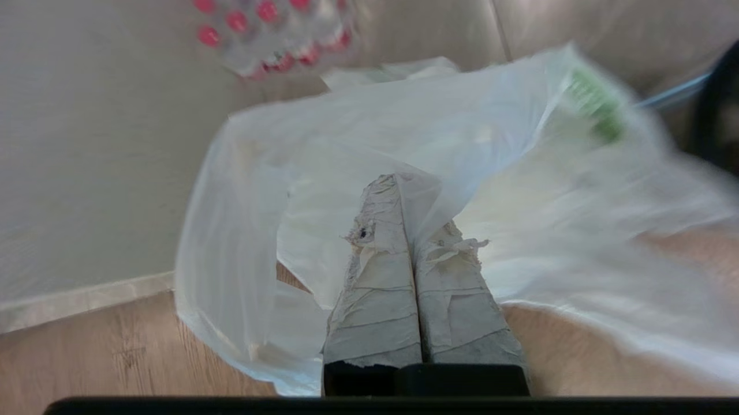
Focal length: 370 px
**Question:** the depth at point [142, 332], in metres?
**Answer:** 1.002

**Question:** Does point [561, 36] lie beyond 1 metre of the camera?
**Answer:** Nope.

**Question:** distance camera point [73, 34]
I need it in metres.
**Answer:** 0.465

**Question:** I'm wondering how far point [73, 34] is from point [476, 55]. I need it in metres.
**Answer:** 0.631

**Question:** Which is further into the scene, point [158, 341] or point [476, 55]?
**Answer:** point [158, 341]

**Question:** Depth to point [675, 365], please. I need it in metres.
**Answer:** 0.593

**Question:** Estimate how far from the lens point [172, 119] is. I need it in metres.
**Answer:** 0.579

